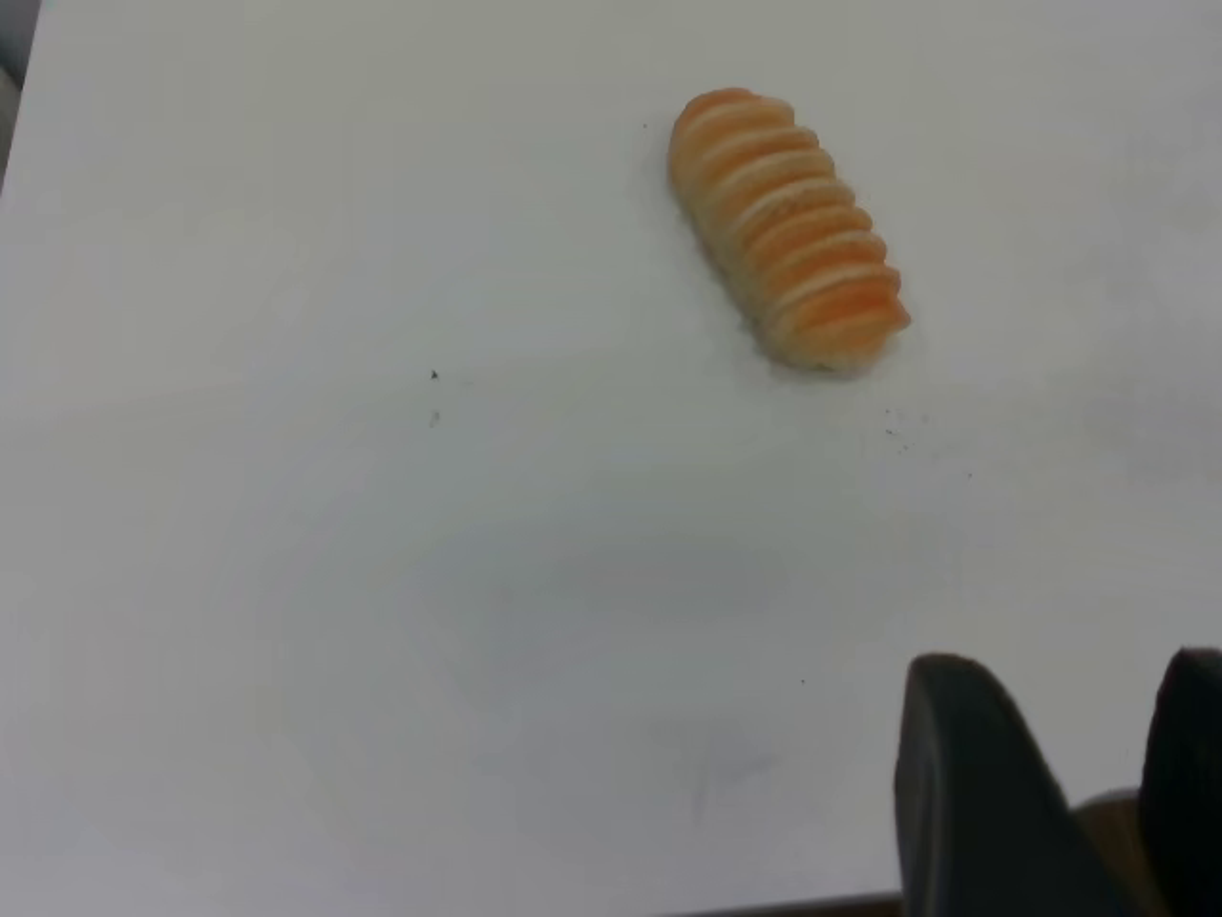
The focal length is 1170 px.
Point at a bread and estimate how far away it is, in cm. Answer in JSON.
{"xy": [787, 226], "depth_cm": 45.9}
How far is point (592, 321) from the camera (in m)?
0.51
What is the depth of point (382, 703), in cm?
44.5
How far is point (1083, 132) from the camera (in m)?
0.54
